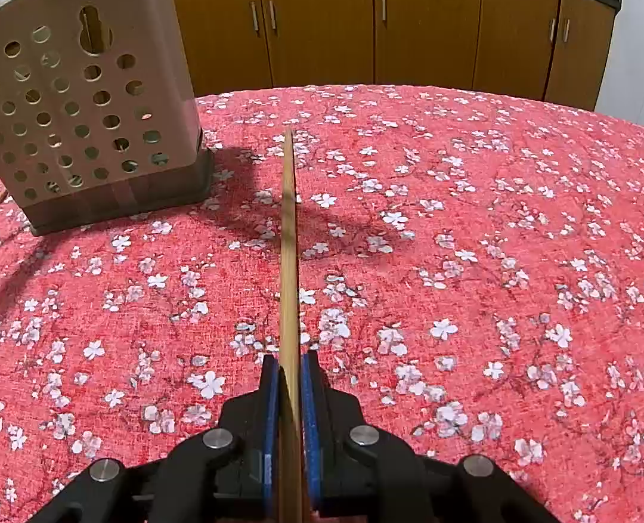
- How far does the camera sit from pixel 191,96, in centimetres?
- 18.8 cm
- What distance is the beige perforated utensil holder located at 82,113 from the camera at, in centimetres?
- 14.5 cm
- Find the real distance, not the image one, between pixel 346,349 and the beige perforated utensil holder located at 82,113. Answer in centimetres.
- 16.8 cm
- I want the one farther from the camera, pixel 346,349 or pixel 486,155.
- pixel 486,155
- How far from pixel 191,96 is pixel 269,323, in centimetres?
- 13.8 cm
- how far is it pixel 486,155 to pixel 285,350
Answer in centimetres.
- 19.5 cm
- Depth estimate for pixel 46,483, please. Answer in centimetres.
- 9.3 cm
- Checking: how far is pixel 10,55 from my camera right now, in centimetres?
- 10.6 cm
